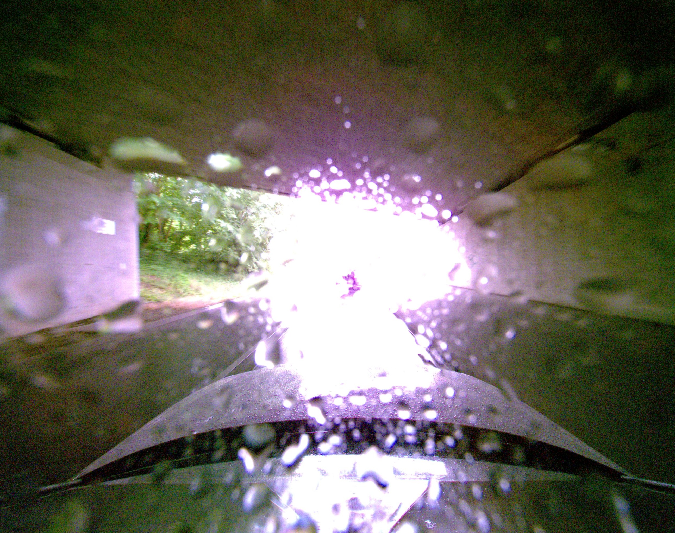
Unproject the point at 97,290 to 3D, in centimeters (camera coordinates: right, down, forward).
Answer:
(-746, 77, 770)

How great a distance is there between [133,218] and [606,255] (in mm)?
14128

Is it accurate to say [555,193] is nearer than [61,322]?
No

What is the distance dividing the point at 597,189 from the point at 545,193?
1.63 m

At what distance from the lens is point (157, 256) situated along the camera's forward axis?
48.3 feet

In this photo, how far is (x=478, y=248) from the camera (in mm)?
12096

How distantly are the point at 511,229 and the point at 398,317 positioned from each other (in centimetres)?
616

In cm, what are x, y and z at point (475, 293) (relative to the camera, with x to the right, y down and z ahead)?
(568, 121, 1072)

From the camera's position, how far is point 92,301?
748 cm

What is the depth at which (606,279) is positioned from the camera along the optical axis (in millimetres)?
6222

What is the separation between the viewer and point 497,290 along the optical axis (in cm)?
1075

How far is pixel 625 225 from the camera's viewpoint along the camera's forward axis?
574 centimetres

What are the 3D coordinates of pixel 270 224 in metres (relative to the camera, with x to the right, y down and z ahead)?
(-4.48, -2.48, 15.81)

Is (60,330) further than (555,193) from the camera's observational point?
No

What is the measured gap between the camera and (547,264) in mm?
8004

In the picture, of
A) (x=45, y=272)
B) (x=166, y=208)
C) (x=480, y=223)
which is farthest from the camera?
(x=166, y=208)

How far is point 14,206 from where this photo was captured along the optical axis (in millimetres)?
5797

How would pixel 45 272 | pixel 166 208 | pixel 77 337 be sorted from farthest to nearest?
pixel 166 208, pixel 45 272, pixel 77 337

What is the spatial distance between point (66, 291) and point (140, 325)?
2.57m

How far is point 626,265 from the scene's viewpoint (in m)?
5.77

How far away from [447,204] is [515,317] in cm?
883

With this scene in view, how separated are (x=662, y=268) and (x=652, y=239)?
0.61 m

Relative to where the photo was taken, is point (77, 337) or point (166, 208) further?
point (166, 208)
